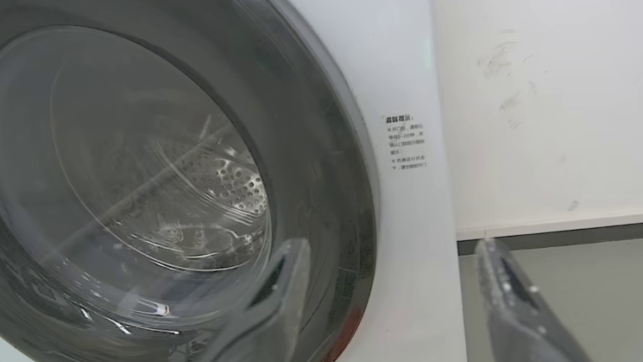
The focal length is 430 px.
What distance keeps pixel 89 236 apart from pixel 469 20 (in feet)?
2.473

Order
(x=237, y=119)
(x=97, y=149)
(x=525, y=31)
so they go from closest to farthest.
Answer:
(x=237, y=119), (x=97, y=149), (x=525, y=31)

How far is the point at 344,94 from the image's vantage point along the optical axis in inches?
12.83

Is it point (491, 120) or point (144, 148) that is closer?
point (144, 148)

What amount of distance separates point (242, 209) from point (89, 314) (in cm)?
22.2

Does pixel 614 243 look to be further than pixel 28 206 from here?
Yes

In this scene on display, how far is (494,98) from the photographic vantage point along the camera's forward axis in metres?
0.897

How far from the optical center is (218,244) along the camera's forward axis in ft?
1.663

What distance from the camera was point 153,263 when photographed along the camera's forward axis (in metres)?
0.533

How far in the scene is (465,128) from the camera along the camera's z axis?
93.8 cm

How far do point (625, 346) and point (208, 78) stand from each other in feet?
2.532

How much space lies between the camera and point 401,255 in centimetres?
40.0

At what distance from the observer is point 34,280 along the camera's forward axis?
51.2cm

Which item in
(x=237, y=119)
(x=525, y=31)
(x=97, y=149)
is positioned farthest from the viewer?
(x=525, y=31)

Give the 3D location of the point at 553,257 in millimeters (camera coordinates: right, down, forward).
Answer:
(550, 179, 940)

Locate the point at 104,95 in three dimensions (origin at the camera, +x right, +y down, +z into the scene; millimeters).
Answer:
(-204, -80, 448)

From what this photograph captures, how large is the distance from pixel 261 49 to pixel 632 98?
2.798 feet

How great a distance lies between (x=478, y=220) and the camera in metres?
1.019

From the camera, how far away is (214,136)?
439 millimetres

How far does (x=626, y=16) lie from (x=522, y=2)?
0.656 ft

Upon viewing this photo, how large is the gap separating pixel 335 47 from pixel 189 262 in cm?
31.5

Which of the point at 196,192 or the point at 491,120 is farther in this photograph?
the point at 491,120

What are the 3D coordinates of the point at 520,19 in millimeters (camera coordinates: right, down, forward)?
(390, -319, 827)
